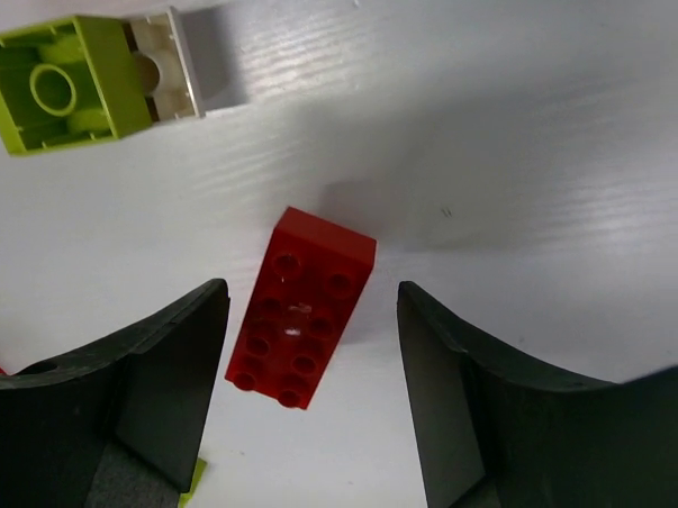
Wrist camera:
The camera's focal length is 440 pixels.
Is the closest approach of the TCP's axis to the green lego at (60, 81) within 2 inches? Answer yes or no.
No
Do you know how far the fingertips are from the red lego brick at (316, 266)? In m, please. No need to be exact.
I estimate 0.03 meters.
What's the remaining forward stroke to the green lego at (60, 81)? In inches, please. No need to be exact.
The green lego at (60, 81) is 1 inch ahead.
